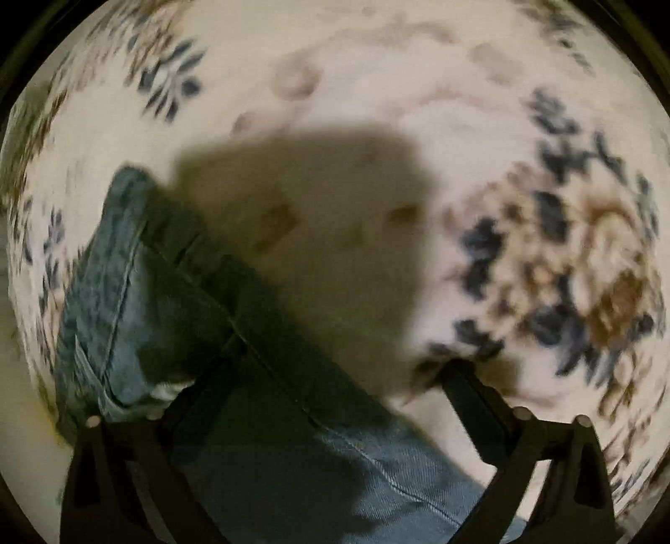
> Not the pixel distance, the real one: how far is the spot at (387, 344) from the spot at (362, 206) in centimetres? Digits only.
5.4
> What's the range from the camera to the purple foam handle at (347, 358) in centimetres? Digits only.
not in frame
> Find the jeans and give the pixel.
(125, 301)
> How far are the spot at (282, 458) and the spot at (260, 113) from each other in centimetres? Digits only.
16.2
